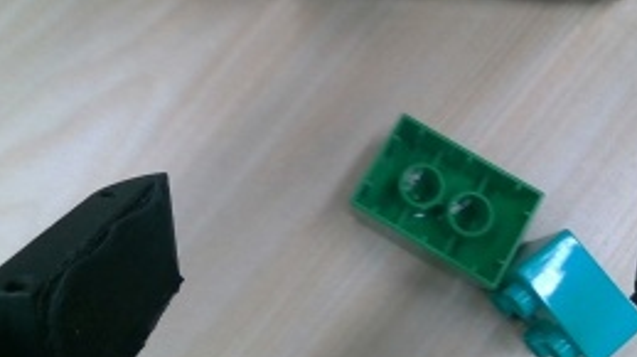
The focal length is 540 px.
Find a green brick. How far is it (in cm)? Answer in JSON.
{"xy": [451, 203], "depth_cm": 15.6}
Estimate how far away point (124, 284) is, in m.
0.077
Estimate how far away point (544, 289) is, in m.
0.141
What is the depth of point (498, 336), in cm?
16.9
